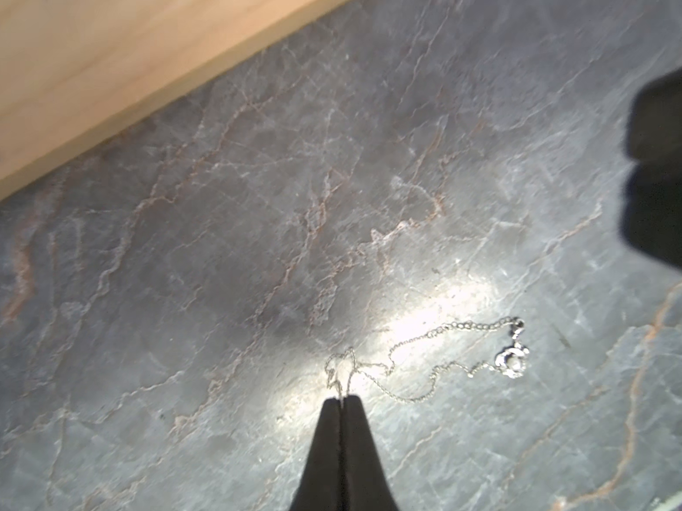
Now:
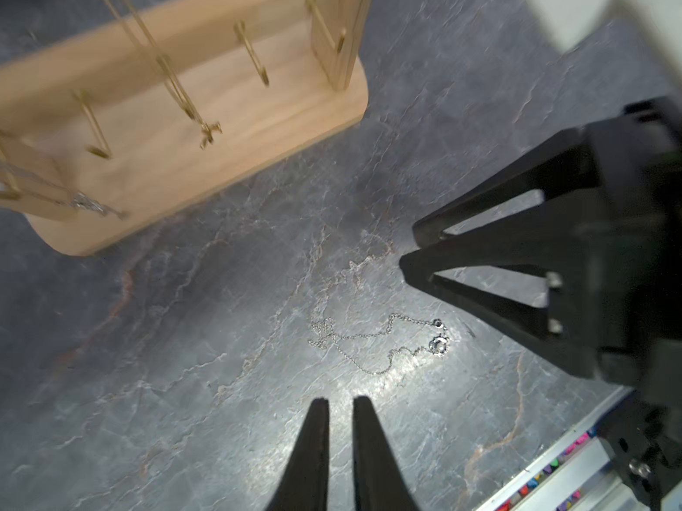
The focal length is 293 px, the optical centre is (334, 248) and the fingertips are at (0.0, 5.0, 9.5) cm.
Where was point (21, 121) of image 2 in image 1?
out of view
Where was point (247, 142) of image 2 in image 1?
[188, 15]
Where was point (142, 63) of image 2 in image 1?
out of view
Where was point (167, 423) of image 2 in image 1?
[107, 465]
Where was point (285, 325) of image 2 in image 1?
[270, 330]
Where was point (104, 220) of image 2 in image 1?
out of view
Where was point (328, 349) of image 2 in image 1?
[337, 365]
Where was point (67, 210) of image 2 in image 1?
out of view
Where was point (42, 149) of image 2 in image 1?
out of view
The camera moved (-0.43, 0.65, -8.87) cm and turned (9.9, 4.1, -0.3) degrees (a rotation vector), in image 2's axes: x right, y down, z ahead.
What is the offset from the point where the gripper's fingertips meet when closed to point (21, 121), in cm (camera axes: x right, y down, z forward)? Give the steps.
In image 1: out of view, so can't triangulate
Depth by eye ≈ 13.3 cm
Right of the camera ≈ -14.3 cm
Down from the camera ≈ -5.4 cm
Offset = (right, down, depth) − fingertips = (-14.3, -5.4, 13.3) − (0.0, 5.0, 9.5) = (-14.3, -10.4, 3.8) cm
Would the fingertips close on that exact spot? no
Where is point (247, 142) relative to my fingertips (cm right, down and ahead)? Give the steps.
In image 1: (188, 15)
Lens distortion: small
Without the rotation = (188, 15) rotated by (-9.9, -4.1, 0.3) degrees = (180, 81)
Disparity in x = 180 − 247 = -67 px
Pixels from centre = 180 − 334 = -154 px
Depth = (focal length × move right − pixels from centre × move ahead) ÷ disparity = (293 × (-0.43) − (-154) × (-8.87)) ÷ (-67) = (-125.99 − 1365.98) ÷ (-67) = -1491.97 ÷ (-67) = 22.3 cm
Right of the camera ≈ -6.6 cm
Down from the camera ≈ -7.6 cm
Offset = (right, down, depth) − fingertips = (-6.6, -7.6, 22.3) − (0.0, 5.0, 9.5) = (-6.6, -12.6, 12.8) cm
Would the fingertips close on that exact spot? no
